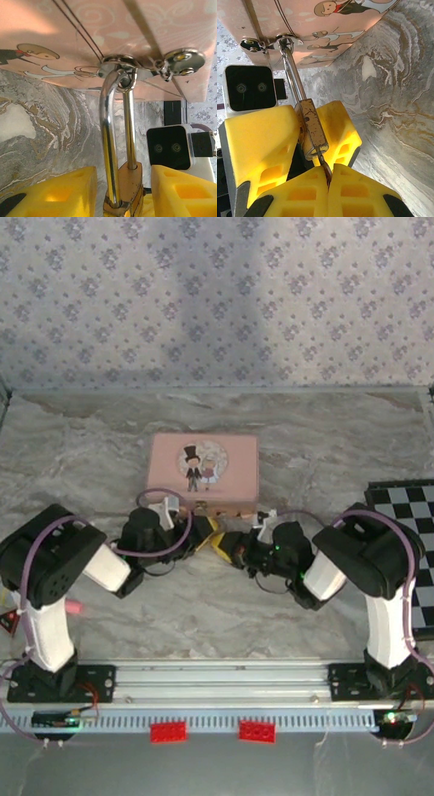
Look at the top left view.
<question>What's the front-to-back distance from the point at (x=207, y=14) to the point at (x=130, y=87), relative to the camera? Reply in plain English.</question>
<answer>Seen from the camera, the point at (x=130, y=87) lies further off than the point at (x=207, y=14) by about 1.6 inches.</answer>
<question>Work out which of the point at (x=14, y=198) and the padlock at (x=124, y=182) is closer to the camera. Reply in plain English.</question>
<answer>Looking at the point at (x=14, y=198) and the padlock at (x=124, y=182), what sits nearer the lens is the point at (x=14, y=198).</answer>
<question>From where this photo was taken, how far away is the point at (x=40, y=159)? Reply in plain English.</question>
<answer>The point at (x=40, y=159) sits 3.9 inches from the camera.</answer>
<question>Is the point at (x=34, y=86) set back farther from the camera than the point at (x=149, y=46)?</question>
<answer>yes</answer>
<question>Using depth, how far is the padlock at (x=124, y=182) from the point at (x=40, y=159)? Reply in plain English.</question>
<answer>Measured in 3D, the distance from the padlock at (x=124, y=182) to the point at (x=40, y=159) is 1.9 inches.</answer>
